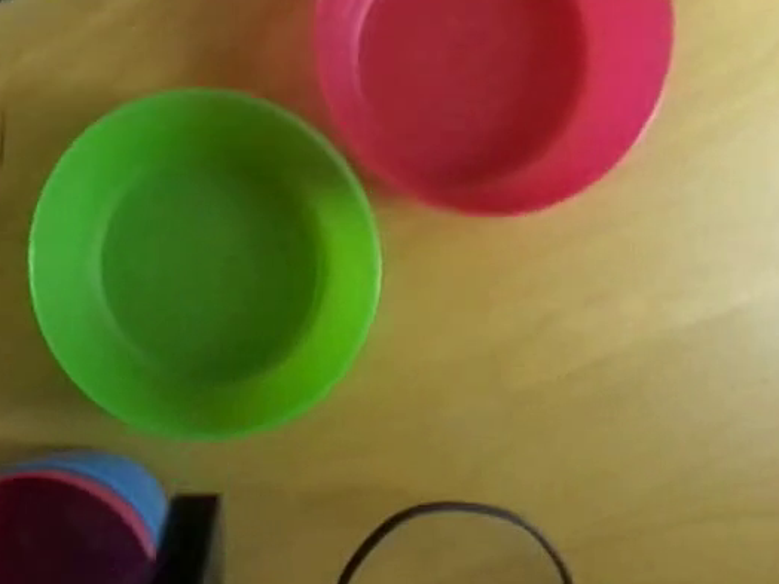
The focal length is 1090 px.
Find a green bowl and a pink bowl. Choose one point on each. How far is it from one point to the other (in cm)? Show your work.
Green bowl: pixel (202, 238), depth ≈ 41.1 cm
Pink bowl: pixel (494, 23), depth ≈ 40.2 cm
Offset across the image ≈ 13.3 cm
Depth offset = 41.1 - 40.2 = 0.9 cm
Total distance = √(offset across the image² + depth offset²) = √(13.3² + 0.9²) = 13.3 cm
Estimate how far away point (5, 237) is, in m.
0.414
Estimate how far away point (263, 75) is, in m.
0.406
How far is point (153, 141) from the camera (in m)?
0.387
